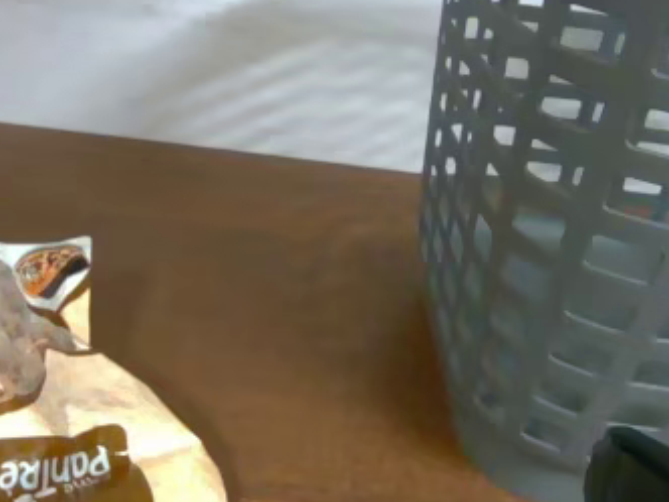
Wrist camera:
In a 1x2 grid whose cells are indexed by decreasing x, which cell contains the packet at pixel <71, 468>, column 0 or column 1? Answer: column 1
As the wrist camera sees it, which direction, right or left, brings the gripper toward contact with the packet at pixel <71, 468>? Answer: left
